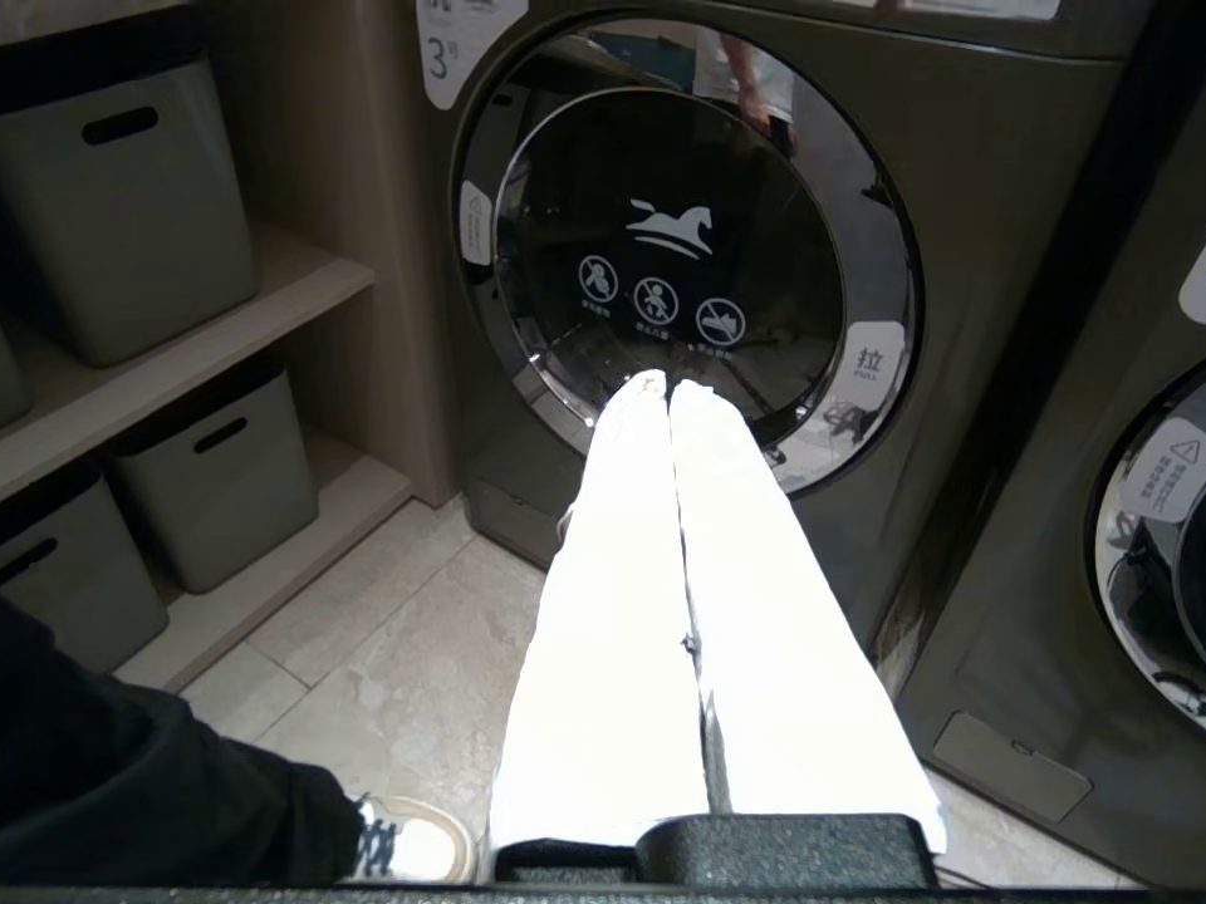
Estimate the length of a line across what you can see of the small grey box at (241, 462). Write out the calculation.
True size: about 24.0 cm
Edge pixels: (144, 526), (298, 426)
Size in the image = sqrt((298 - 144)^2 + (526 - 426)^2) = 184 px
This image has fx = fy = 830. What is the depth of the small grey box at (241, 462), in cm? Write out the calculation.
Distance from the camera = focal length * true size / size in the image = 830 * 24.0 / 184 = 108.3 cm
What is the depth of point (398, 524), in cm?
139.0
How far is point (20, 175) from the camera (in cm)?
75.9
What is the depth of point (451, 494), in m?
1.41
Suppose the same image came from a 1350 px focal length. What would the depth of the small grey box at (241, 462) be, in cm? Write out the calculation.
Distance from the camera = focal length * true size / size in the image = 1350 * 24.0 / 184 = 176.1 cm
